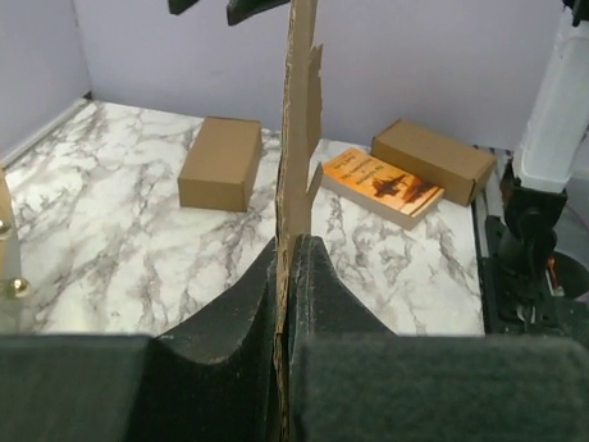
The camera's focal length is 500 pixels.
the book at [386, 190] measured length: 17.9 centimetres
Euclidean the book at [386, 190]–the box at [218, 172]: 25.2 centimetres
